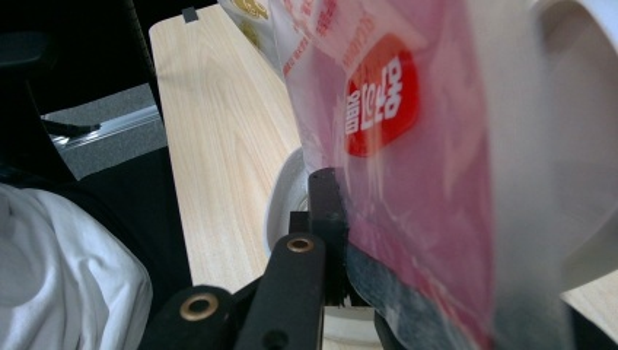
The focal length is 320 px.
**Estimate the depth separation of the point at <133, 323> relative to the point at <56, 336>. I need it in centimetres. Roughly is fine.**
The point at <133, 323> sits 4 centimetres further back.

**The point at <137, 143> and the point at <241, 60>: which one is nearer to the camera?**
The point at <241, 60> is nearer the lens.

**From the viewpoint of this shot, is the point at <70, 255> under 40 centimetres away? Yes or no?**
yes

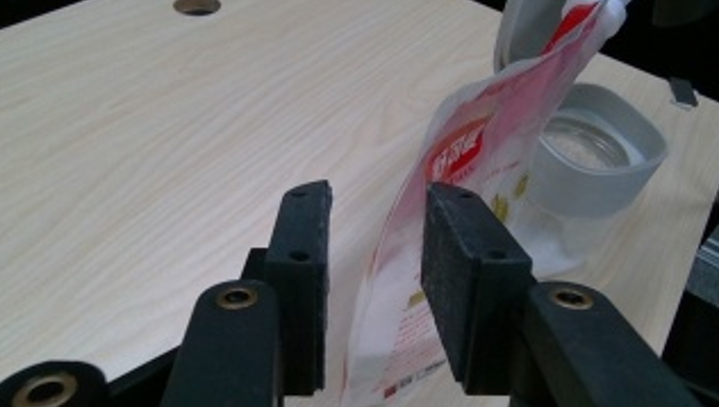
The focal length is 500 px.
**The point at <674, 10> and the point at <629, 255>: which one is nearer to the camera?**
The point at <674, 10> is nearer the lens.

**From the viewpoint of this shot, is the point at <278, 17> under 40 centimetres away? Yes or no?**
no

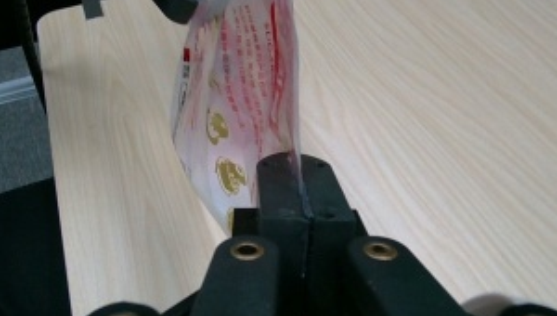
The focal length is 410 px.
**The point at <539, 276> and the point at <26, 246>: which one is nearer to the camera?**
The point at <539, 276> is nearer the lens.

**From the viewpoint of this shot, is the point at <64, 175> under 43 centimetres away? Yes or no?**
yes

